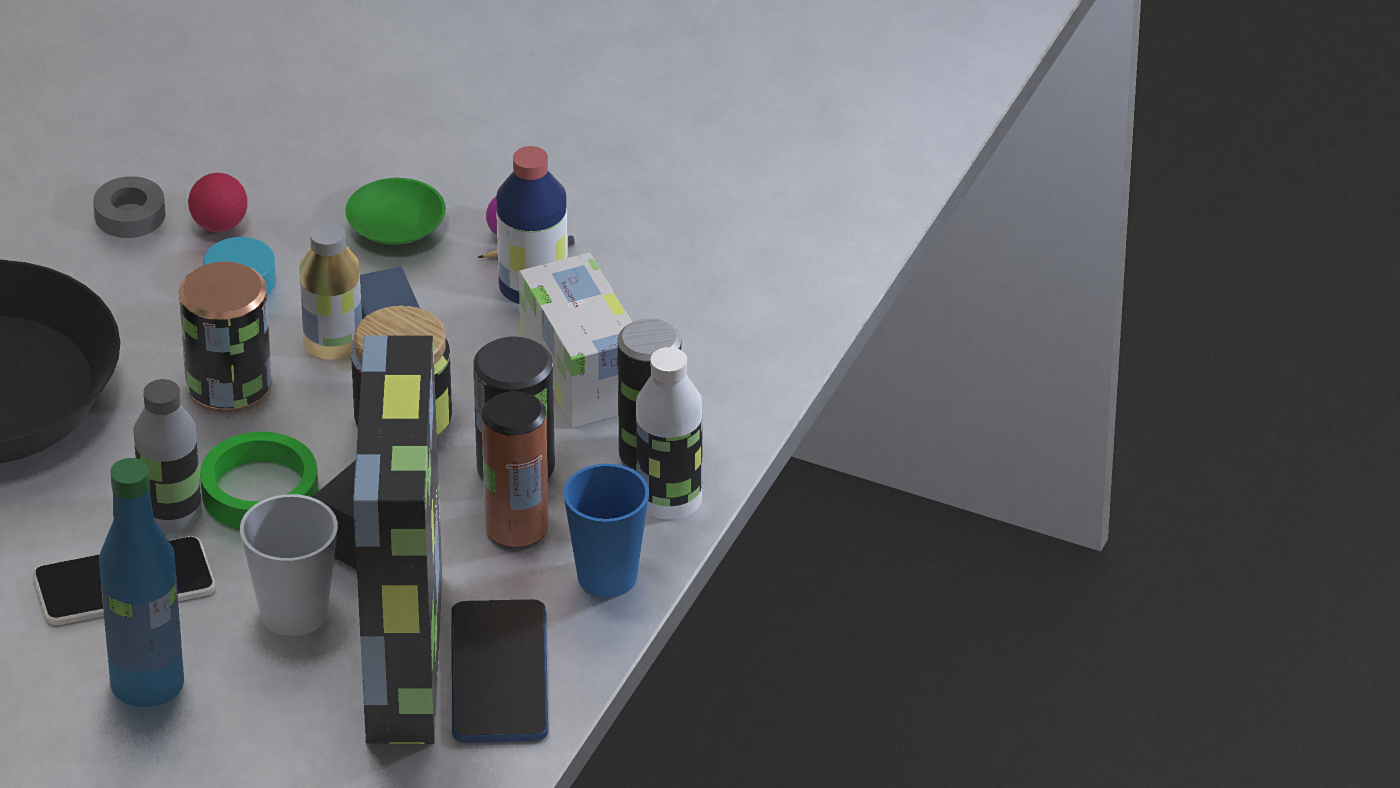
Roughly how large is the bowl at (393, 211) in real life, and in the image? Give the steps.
Actual span ≈ 8.8 cm
Opposite edges: (345, 211), (445, 211)
Span in pixels = 445 - 345 = 100 px
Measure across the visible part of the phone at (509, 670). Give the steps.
Actual span ≈ 7.6 cm
Opposite edges: (452, 671), (546, 670)
Span in pixels = √((546 - 452)² + (671 - 670)²) = 94 px
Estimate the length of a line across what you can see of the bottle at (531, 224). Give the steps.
Actual span ≈ 5.9 cm
Opposite edges: (497, 225), (566, 224)
Span in pixels = √((566 - 497)² + (225 - 224)²) = 69 px
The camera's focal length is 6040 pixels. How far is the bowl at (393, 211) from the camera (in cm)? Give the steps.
Distance = focal length · actual span / span in pixels = 6040 · 8.8 / 100 = 531.5 cm
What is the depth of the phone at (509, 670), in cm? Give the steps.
Distance = focal length · actual span / span in pixels = 6040 · 7.6 / 94 = 488.3 cm
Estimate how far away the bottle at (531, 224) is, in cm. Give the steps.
Distance = focal length · actual span / span in pixels = 6040 · 5.9 / 69 = 516.5 cm
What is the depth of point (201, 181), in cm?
529.9
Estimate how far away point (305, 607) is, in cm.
491.6
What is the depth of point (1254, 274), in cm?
650.2
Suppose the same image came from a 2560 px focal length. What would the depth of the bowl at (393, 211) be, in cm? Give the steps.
Distance = focal length · actual span / span in pixels = 2560 · 8.8 / 100 = 225.3 cm
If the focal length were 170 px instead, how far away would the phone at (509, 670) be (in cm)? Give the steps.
Distance = focal length · actual span / span in pixels = 170 · 7.6 / 94 = 13.7 cm
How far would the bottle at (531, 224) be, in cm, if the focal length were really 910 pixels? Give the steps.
Distance = focal length · actual span / span in pixels = 910 · 5.9 / 69 = 77.8 cm
